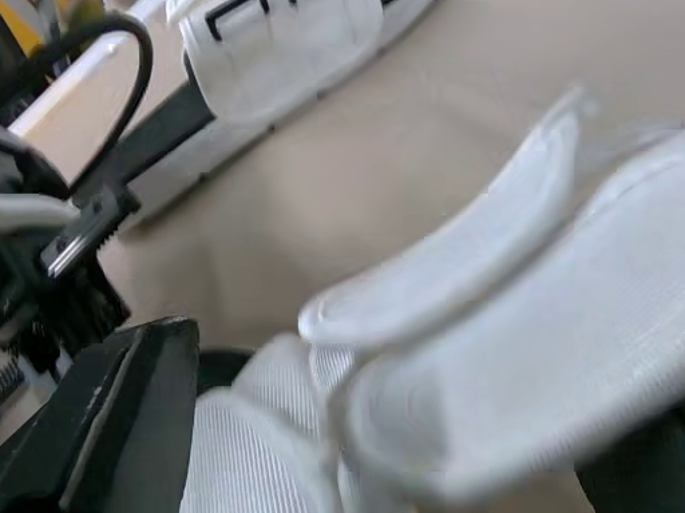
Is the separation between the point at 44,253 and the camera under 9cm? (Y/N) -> N
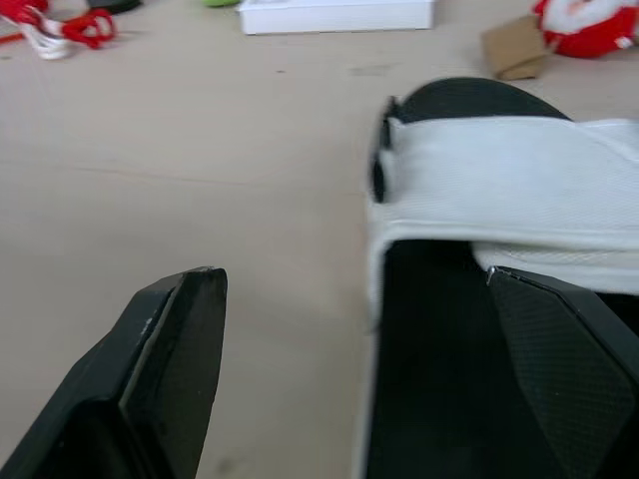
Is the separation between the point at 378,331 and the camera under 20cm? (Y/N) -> Y
